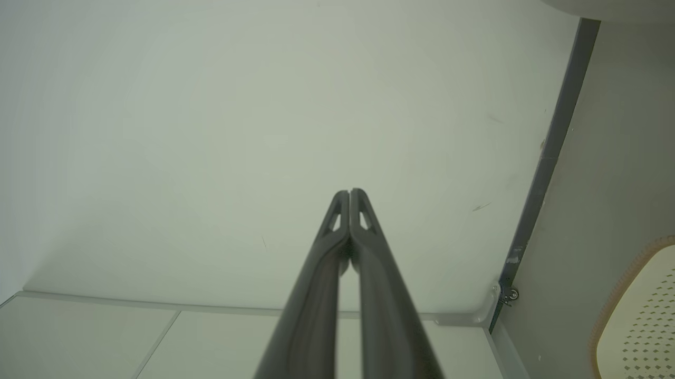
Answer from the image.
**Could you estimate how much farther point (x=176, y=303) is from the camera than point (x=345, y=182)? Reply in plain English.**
It's 328 mm farther away.

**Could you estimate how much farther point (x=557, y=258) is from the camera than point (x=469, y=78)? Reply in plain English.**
It's 94 mm farther away.

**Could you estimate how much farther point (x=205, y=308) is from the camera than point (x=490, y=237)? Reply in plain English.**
It's 200 mm farther away.

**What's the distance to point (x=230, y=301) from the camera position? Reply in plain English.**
About 1073 mm.

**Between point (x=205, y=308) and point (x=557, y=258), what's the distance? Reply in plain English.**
I get 1253 mm.

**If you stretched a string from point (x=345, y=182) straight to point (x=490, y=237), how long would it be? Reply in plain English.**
I'd say 529 mm.

